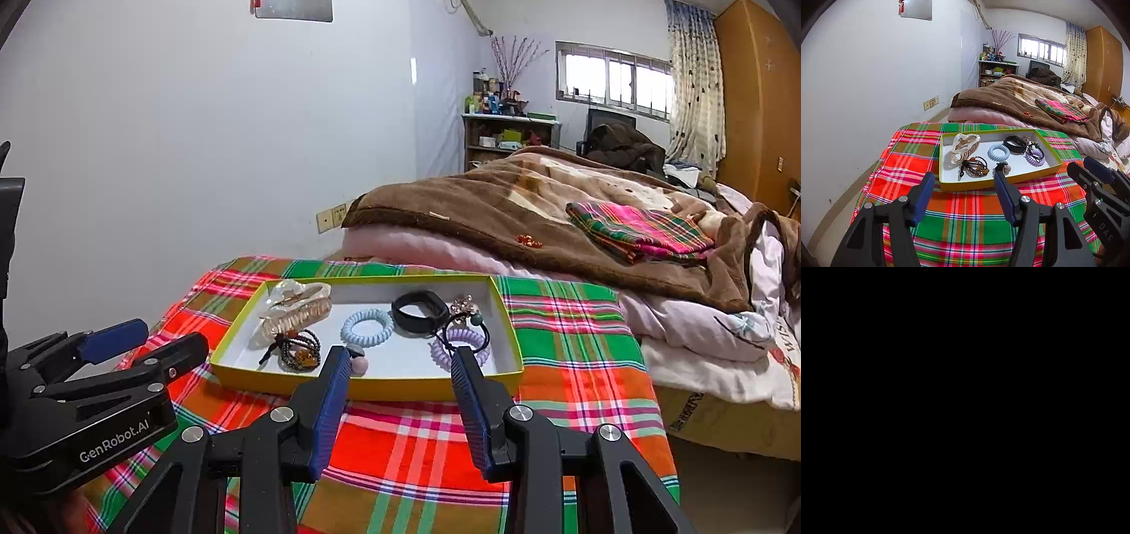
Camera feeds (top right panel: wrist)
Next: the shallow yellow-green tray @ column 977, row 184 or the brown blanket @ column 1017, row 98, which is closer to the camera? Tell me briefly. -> Pretty sure it's the shallow yellow-green tray.
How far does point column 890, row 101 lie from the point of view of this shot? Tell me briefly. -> I'd estimate 32.5 inches.
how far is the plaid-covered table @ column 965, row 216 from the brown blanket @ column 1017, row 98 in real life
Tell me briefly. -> Looks like 26.7 inches.
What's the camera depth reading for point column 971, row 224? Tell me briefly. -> Depth: 6.8 inches.
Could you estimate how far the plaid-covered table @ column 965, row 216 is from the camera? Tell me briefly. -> The camera is 7.3 inches from the plaid-covered table @ column 965, row 216.
